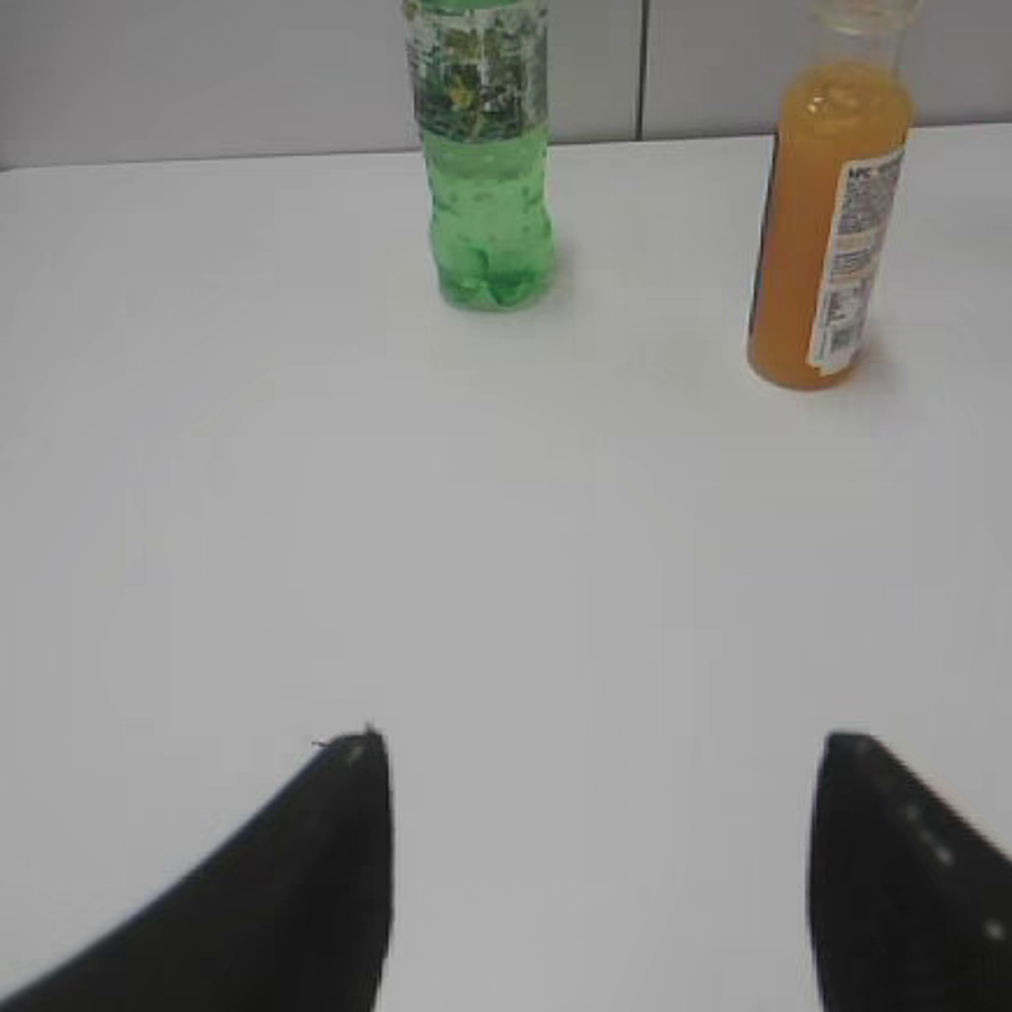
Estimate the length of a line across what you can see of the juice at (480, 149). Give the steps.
Physical size ≈ 5.4 cm
Edges: (425, 152), (546, 147)
Size in pixels = √((546 − 425)² + (152 − 147)²) = 121 px
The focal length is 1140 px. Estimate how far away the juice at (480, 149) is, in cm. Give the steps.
Depth = focal length × physical size ÷ size in pixels = 1140 × 5.4 ÷ 121 = 50.9 cm
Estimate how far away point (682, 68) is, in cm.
64.4
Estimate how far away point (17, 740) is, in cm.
38.4
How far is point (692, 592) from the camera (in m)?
0.435
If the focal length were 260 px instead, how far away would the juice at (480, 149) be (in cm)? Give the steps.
Depth = focal length × physical size ÷ size in pixels = 260 × 5.4 ÷ 121 = 11.6 cm
